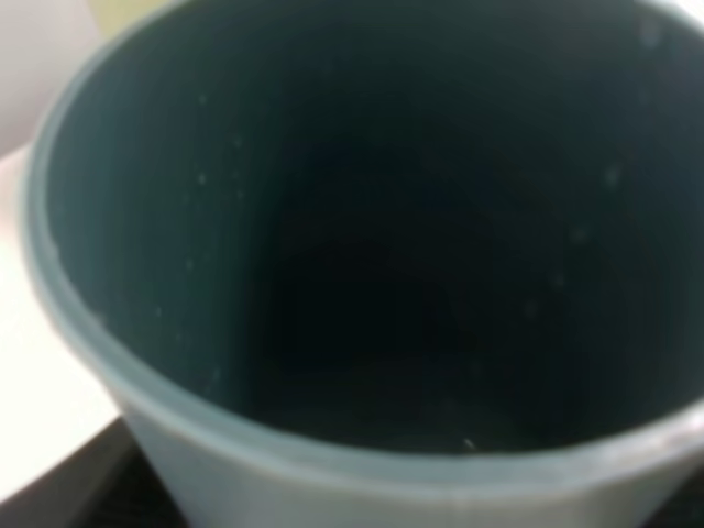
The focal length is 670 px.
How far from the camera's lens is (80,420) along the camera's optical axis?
226 mm

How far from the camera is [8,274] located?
287 mm

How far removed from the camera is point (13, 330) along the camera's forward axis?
0.858 ft

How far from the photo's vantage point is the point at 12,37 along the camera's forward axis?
0.397m

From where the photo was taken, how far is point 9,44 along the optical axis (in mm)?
397

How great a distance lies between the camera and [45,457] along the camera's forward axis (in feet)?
0.707

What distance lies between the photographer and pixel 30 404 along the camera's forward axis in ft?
0.764

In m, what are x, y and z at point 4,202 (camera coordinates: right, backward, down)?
(-0.171, -0.326, -0.032)

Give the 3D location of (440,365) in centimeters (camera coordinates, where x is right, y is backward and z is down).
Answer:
(2.0, -15.9, 2.3)

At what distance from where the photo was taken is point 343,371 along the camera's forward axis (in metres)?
0.165

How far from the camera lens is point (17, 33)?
0.398 meters

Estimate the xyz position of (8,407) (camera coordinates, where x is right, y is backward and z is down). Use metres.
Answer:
(-0.120, -0.232, 0.048)
